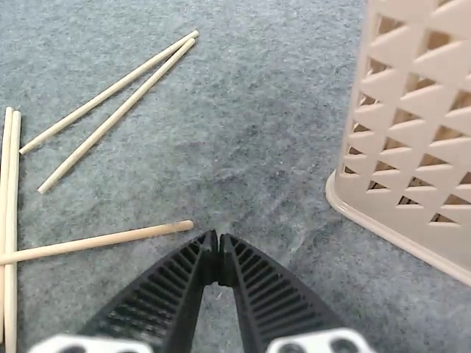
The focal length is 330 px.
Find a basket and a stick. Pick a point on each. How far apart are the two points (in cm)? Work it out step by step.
Basket: at (399, 182), depth ≈ 15.1 cm
Stick: at (151, 62), depth ≈ 28.6 cm
Gap in the image plane ≈ 17.5 cm
Depth gap = 28.6 - 15.1 = 13.5 cm
Straight-line distance = sqrt(gap in the image plane^2 + depth gap^2) = sqrt(17.5^2 + 13.5^2) = 22.1 cm
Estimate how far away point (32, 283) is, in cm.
18.8
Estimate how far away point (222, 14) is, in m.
0.32
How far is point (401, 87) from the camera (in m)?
0.12
